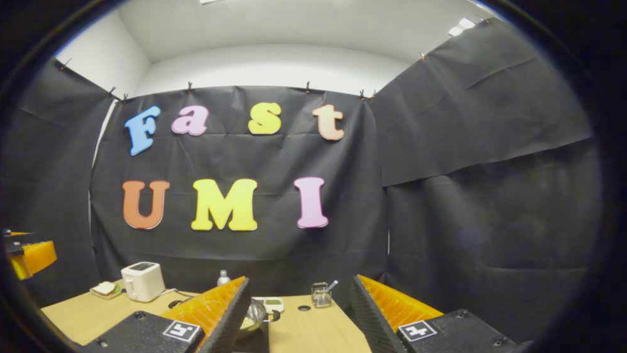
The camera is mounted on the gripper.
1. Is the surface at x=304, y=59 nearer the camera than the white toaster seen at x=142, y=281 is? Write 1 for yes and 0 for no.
0
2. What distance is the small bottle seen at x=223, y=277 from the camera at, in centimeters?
approx. 65.4 cm
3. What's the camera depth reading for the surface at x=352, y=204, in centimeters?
approx. 112.6 cm
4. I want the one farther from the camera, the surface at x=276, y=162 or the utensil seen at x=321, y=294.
the surface at x=276, y=162
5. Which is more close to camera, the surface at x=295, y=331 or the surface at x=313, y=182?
the surface at x=295, y=331
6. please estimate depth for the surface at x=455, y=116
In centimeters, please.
approx. 68.7 cm
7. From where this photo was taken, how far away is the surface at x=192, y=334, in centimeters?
approx. 4.8 cm
